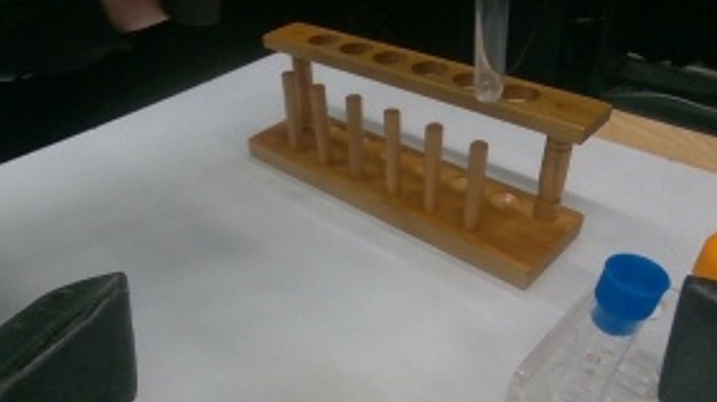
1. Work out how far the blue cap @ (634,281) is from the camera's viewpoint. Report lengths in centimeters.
It's roughly 14.5 centimeters from the lens.
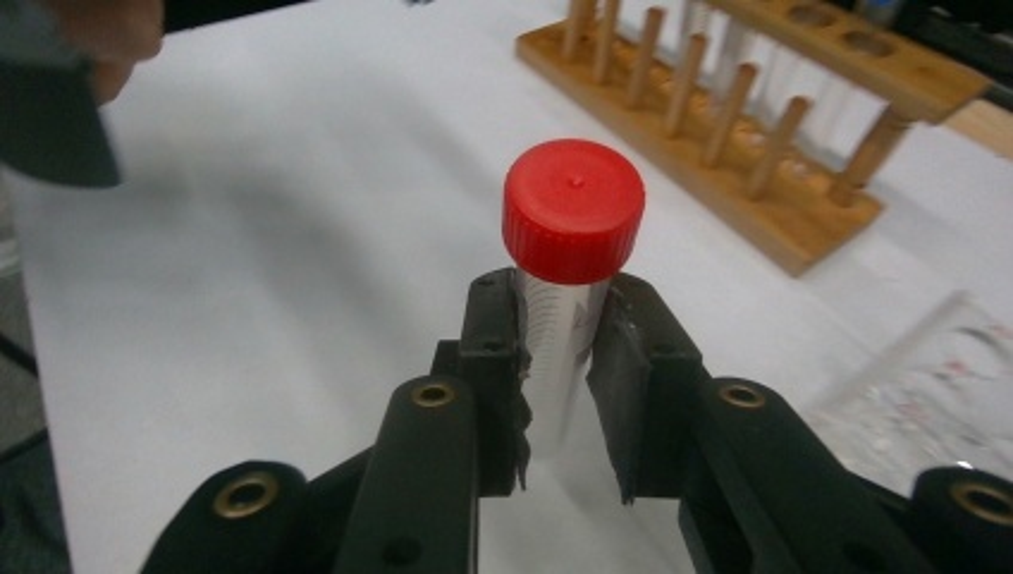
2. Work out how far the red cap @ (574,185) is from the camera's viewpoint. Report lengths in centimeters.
It's roughly 6.2 centimeters from the lens.
